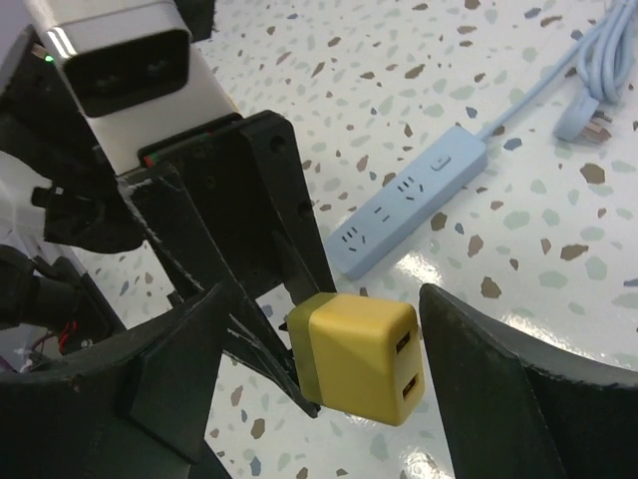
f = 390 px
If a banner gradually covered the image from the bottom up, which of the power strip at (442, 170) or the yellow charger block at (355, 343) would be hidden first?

The yellow charger block

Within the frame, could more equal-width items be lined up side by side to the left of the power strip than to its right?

Yes

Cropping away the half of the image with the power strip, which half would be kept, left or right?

Left

